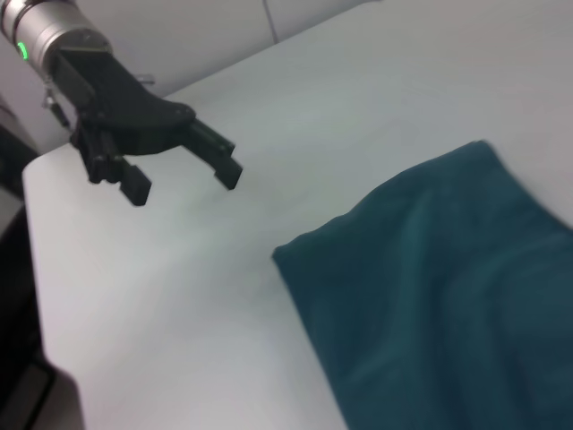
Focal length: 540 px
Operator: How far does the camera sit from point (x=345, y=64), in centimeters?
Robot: 70.9cm
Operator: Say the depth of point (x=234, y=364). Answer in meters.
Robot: 0.408m
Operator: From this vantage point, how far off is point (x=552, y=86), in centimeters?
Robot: 54.3cm
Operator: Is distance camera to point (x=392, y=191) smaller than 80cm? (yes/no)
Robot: Yes
